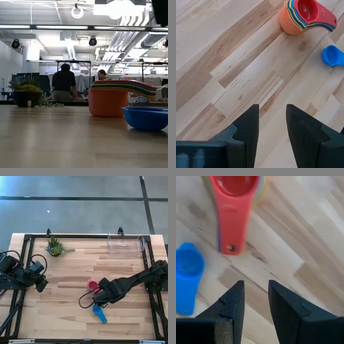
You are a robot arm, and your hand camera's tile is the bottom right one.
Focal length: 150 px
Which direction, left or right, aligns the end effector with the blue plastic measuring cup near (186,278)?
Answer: Left
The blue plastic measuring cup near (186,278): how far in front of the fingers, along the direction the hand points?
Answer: 4.8 inches
